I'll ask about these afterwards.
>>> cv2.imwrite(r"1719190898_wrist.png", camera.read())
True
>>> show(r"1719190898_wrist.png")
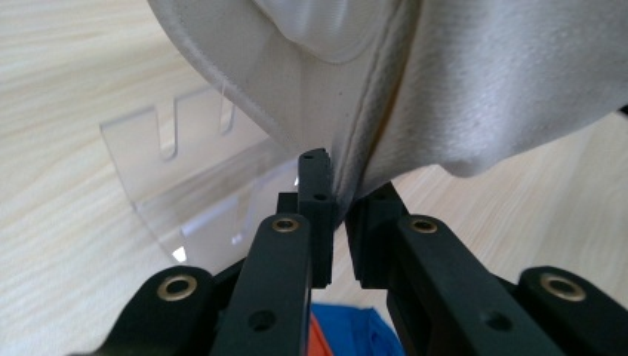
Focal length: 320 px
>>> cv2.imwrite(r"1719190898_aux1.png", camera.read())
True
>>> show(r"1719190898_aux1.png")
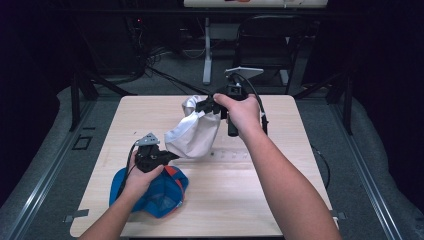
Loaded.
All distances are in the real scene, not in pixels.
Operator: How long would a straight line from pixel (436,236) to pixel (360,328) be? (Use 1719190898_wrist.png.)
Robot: Around 0.120 m.
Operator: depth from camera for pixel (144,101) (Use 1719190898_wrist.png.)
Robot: Around 0.244 m.
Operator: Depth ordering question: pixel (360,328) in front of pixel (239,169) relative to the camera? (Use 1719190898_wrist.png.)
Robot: Yep.
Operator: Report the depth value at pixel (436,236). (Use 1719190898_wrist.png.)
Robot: Around 0.074 m.
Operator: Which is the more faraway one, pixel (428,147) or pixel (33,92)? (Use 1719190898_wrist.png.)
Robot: Pixel (33,92).
